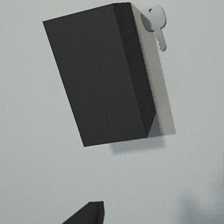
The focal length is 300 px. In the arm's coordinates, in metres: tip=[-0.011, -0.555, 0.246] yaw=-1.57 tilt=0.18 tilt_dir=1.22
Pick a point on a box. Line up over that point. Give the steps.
Box: at (103, 73)
Spot straight below the gripper: (185, 82)
Offset right in the picture ≈ -0.074 m
Offset up in the picture ≈ 0.026 m
Picture right, in the arm's axes = (cos(yaw), sin(yaw)) = (cos(-1.57), sin(-1.57)) = (0.001, -1.000)
Picture up, in the arm's axes = (-sin(yaw), cos(yaw)) = (1.000, 0.001)
Move = offset right × picture right + offset up × picture up = -0.074 × (0.001, -1.000) + 0.026 × (1.000, 0.001) = (0.026, 0.074) m
Goal = tip + move = (-0.011, -0.555) + (0.026, 0.074) = (0.015, -0.481) m
Length of the move = √(0.026² + 0.074²) = 0.078 m
Lined up already (within 0.02 m)? 0.078 ≥ 0.02, so no
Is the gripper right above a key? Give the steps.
Key: at (154, 22)
Spot straight below the gripper: (185, 82)
Offset right in the picture ≈ -0.034 m
Offset up in the picture ≈ 0.067 m
Picture right, in the arm's axes = (cos(yaw), sin(yaw)) = (cos(-1.57), sin(-1.57)) = (0.001, -1.000)
Picture up, in the arm's axes = (-sin(yaw), cos(yaw)) = (1.000, 0.001)
Move = offset right × picture right + offset up × picture up = -0.034 × (0.001, -1.000) + 0.067 × (1.000, 0.001) = (0.067, 0.034) m
Goal = tip + move = (-0.011, -0.555) + (0.067, 0.034) = (0.056, -0.521) m
Length of the move = √(0.067² + 0.034²) = 0.075 m
Lined up (within 0.02 m)? 0.075 ≥ 0.02, so no
